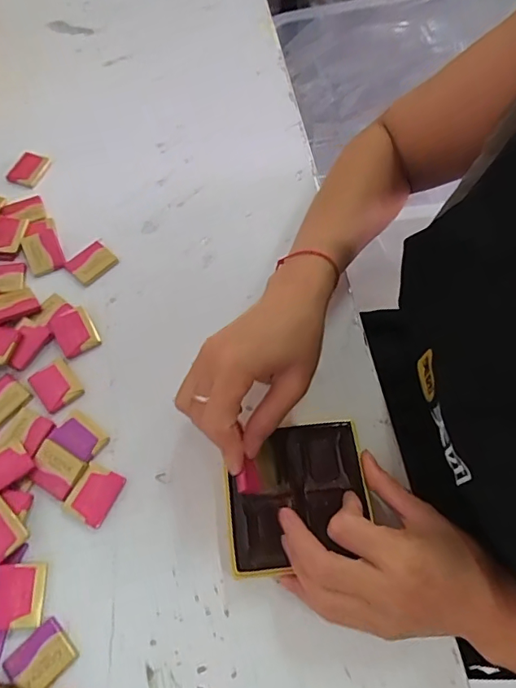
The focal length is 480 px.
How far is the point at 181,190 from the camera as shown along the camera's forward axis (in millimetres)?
493

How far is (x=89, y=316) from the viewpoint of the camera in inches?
16.62

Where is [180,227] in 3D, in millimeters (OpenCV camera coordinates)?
(-76, -115, 473)

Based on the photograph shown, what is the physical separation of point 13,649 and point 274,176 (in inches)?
17.75

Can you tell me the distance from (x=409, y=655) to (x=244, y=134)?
49.6 centimetres

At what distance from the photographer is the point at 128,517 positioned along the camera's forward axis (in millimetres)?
354

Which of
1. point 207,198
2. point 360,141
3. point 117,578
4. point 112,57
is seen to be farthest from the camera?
point 112,57

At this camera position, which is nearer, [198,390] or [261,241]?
[198,390]

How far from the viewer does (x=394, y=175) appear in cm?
41.5

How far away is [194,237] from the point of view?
18.38 inches

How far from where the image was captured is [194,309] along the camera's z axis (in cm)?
43.0

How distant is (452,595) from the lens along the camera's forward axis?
0.278m

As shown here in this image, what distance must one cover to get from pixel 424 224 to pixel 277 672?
1.660 feet

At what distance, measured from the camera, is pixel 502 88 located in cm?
35.1

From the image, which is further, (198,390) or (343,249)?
(343,249)

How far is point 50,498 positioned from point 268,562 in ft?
0.550

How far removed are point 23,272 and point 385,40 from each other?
2.256 ft

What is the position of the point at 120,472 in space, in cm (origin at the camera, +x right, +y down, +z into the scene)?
(-10.4, 9.8, 36.4)

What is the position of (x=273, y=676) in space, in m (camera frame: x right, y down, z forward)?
(0.010, 0.212, 0.307)

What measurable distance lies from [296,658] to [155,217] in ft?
1.280

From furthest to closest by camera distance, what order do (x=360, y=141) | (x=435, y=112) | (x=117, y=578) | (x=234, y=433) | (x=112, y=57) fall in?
(x=112, y=57)
(x=360, y=141)
(x=435, y=112)
(x=117, y=578)
(x=234, y=433)

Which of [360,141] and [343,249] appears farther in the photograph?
[360,141]

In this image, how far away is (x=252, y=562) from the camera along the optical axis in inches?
12.36
